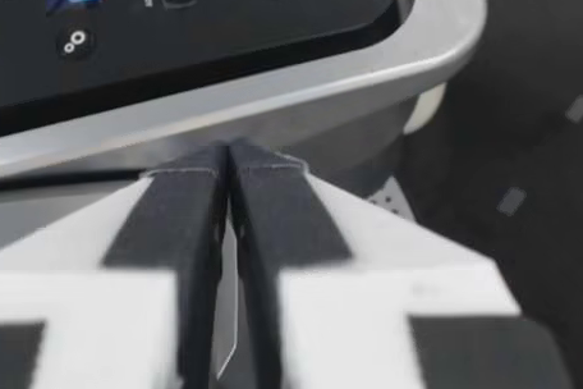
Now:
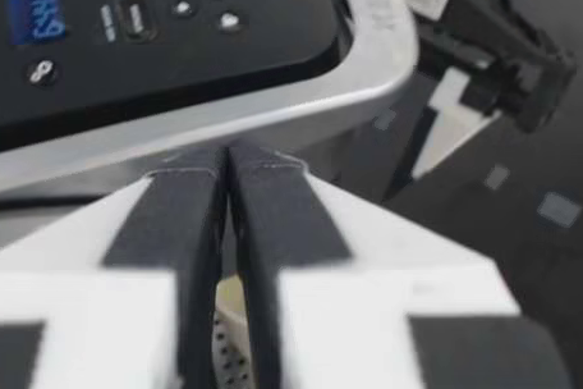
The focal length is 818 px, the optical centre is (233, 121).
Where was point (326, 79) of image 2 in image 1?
[382, 48]
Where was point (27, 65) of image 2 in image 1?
[60, 35]
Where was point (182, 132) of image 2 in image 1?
[222, 108]
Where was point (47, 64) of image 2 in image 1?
[81, 34]
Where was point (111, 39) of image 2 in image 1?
[149, 4]
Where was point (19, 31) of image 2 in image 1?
out of view
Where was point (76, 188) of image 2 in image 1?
[112, 165]
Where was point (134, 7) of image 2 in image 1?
out of view
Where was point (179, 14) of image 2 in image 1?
out of view
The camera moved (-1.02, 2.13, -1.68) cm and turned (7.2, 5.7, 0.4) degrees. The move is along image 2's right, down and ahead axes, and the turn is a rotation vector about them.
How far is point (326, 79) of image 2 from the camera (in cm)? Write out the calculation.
In image 1: (382, 48)
Lens distortion: small
Without the rotation = (382, 48) rotated by (-7.2, -5.7, -0.4) degrees = (299, 151)
Disparity in y = 151 - 79 = 72 px
Pixels from centre = 151 - 121 = 30 px
Depth = (focal length * move down - pixels from centre * move ahead) / disparity = (818 * 2.13 - 30 * (-1.68)) / 72 = (1742.34 - (-50.4)) / 72 = 1792.74 / 72 = 24.9 cm
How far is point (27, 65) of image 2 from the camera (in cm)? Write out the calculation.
In image 1: (60, 35)
Lens distortion: small
Without the rotation = (60, 35) rotated by (-7.2, -5.7, -0.4) degrees = (-26, 139)
Disparity in y = 139 - 65 = 74 px
Pixels from centre = 139 - 121 = 18 px
Depth = (focal length * move down - pixels from centre * move ahead) / disparity = (818 * 2.13 - 18 * (-1.68)) / 74 = (1742.34 - (-30.24)) / 74 = 1772.58 / 74 = 24.0 cm
